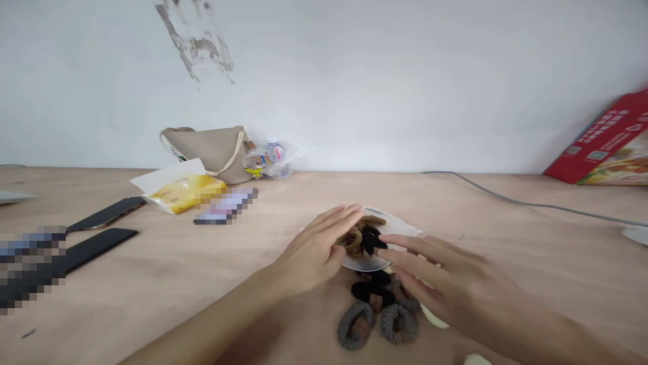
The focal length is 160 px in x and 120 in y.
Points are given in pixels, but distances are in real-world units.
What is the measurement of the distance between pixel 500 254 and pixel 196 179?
0.691 metres

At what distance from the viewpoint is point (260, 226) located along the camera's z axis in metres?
0.338

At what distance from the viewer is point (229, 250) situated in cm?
29.3

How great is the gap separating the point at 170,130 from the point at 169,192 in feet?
0.863

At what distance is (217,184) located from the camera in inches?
18.57

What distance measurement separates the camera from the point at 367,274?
0.224 m

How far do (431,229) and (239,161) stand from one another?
56.2 centimetres

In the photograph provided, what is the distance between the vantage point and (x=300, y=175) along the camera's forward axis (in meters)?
0.593

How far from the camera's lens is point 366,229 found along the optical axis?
227 millimetres

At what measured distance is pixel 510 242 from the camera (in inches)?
10.90

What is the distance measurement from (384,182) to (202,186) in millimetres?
516

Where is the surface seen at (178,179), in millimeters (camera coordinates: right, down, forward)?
(-410, -9, 427)

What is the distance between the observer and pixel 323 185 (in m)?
0.484

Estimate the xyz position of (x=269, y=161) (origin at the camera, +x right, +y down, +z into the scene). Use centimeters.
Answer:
(-21.2, -9.4, 54.3)

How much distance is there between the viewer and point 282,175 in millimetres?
572

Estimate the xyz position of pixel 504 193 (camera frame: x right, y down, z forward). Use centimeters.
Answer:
(49.9, 4.1, 46.0)
